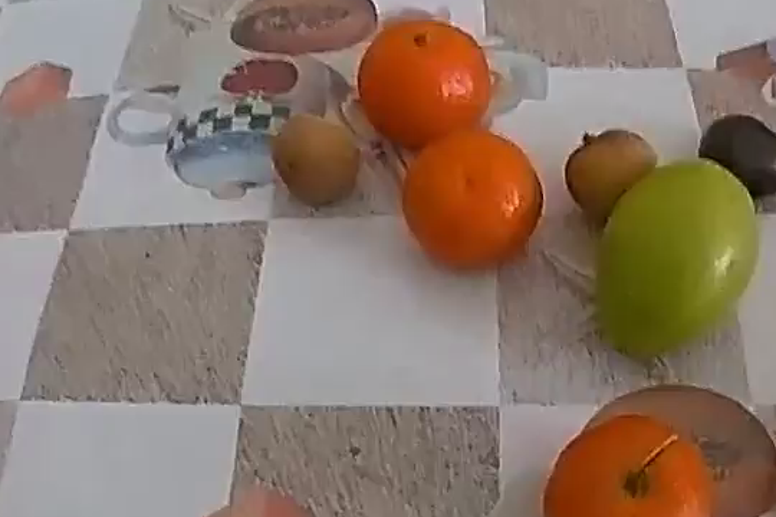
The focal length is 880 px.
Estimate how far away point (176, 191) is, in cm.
27.2
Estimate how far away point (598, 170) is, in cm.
22.5
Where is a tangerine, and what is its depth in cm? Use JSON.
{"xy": [473, 191], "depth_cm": 21.7}
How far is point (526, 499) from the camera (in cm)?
20.4
